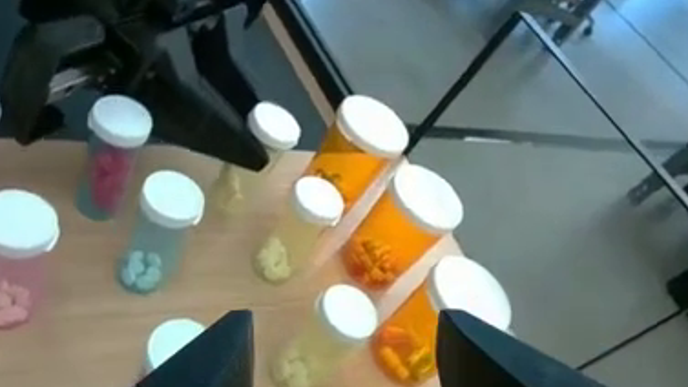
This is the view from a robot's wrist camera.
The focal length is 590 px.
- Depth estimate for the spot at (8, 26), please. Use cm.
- 41.0 cm from the camera.
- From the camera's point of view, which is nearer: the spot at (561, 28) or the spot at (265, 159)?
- The nearer one is the spot at (265, 159).
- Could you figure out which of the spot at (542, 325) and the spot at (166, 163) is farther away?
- That's the spot at (542, 325).
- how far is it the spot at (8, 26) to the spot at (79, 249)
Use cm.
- About 22.6 cm apart.
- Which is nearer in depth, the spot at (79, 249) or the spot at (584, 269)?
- The spot at (79, 249), by the look of it.
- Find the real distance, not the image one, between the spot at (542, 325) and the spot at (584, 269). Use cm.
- I'd say 39.9 cm.
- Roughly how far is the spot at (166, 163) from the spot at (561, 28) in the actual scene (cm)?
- approx 327.7 cm
